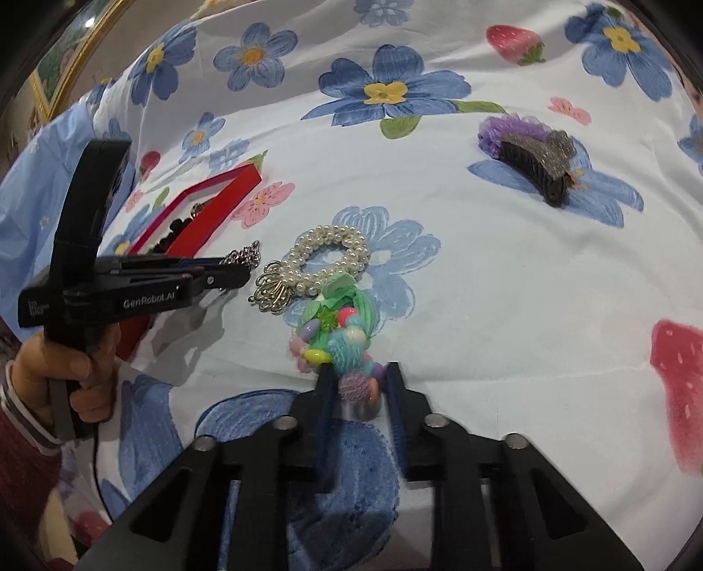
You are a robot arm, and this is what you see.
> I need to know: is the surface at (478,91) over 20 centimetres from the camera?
Yes.
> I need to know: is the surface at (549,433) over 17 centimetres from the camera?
No.
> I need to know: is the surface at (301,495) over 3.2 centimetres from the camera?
Yes.
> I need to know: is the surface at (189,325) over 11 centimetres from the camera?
Yes.
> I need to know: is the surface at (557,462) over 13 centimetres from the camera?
No.
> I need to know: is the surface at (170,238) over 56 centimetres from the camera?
No.
